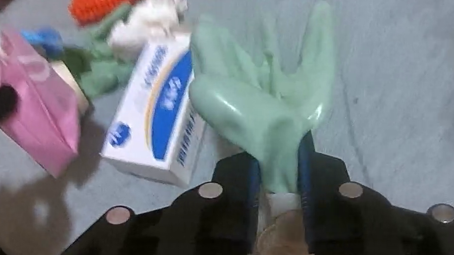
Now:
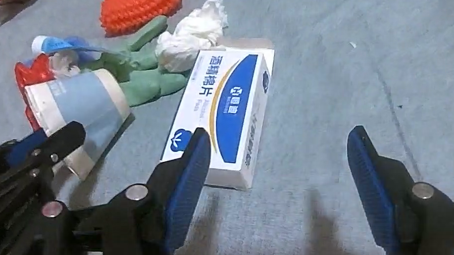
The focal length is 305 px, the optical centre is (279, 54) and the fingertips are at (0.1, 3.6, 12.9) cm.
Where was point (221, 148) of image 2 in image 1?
[154, 145]
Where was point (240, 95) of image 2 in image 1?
[178, 88]
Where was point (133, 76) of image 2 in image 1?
[94, 67]
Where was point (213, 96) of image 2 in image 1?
[152, 90]
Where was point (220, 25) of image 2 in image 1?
[175, 11]
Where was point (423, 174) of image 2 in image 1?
[374, 179]
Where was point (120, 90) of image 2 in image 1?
[75, 82]
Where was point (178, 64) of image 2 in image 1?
[129, 54]
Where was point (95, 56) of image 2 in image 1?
[59, 48]
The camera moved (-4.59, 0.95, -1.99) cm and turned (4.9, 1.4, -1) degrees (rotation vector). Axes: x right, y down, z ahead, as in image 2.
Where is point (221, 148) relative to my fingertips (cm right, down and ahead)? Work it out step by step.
Match in image 1: (154, 145)
Lens distortion: too large to triangulate
Depth ≈ 18.3 cm
Right of the camera ≈ -3.6 cm
Down from the camera ≈ 5.9 cm
From the fingertips = (right, down, depth) - fingertips = (-3.6, 5.9, 18.3) - (0.1, 3.6, 12.9) = (-3.7, 2.3, 5.4) cm
Between the fingers? no
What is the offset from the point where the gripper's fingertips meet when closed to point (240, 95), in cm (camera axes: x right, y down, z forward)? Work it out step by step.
Match in image 1: (178, 88)
Lens distortion: small
Corrected for the turn = (178, 88) rotated by (-4.9, -1.4, 1) degrees = (167, 113)
Parallax in x = 167 - 240 = -73 px
Pixels from centre = 167 - 279 = -112 px
Depth = (focal length × move right - pixels from centre × move ahead) / parallax = (305 × (-4.59) - (-112) × (-1.99)) / (-73) = (-1399.95 - 222.88) / (-73) = -1622.83 / (-73) = 22.2 cm
Right of the camera = (x - centre x) × depth / focal length = (240 - 279) × 22.2 / 305 = -2.8 cm
Down from the camera = (y - centre y) × depth / focal length = (95 - 54) × 22.2 / 305 = 3.0 cm
From the fingertips = (right, down, depth) - fingertips = (-2.8, 3.0, 22.2) - (0.1, 3.6, 12.9) = (-2.9, -0.6, 9.3) cm
Between the fingers? no
